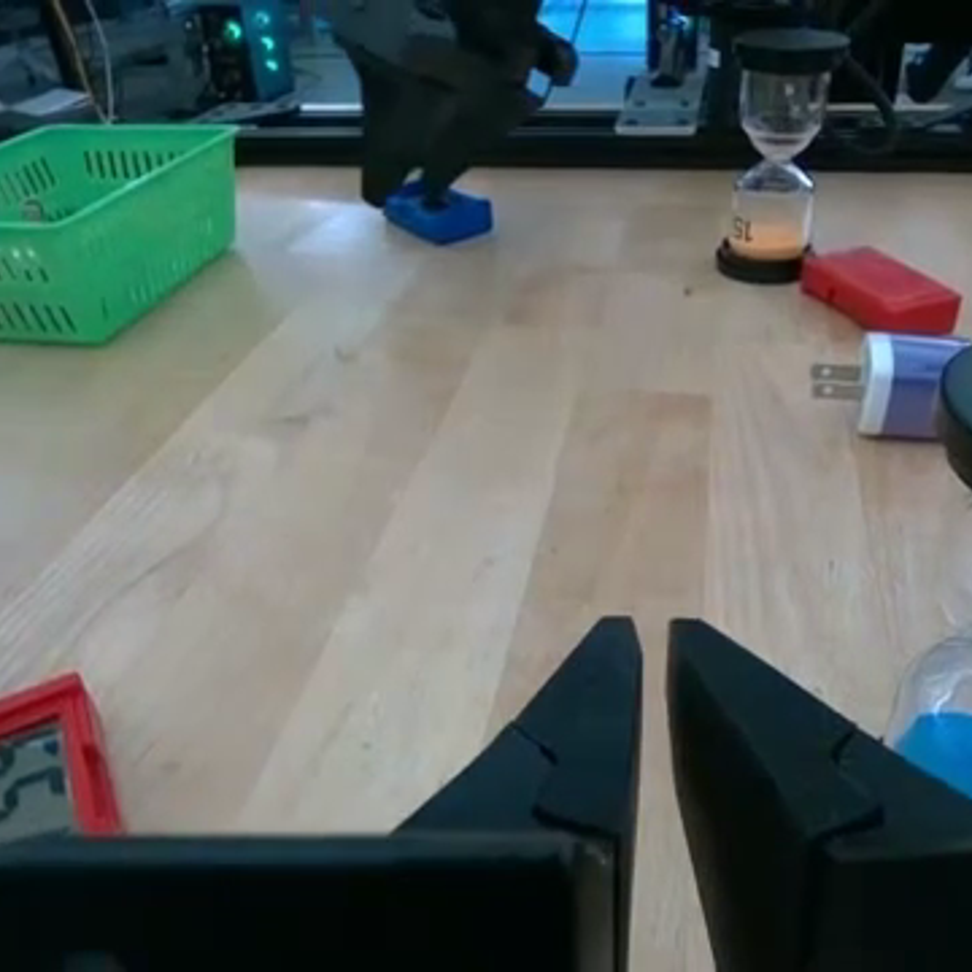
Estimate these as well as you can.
Suppose the planner mirrors the frame horizontally. Which side, left or right, holds the red timer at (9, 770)?
Answer: right
After rotating the picture half a turn, is the red block at (862, 282) on the right or left of the red timer?
Answer: left
Considering only the red block at (862, 282) and the red timer, is the red timer in the foreground or the background?
Answer: the foreground
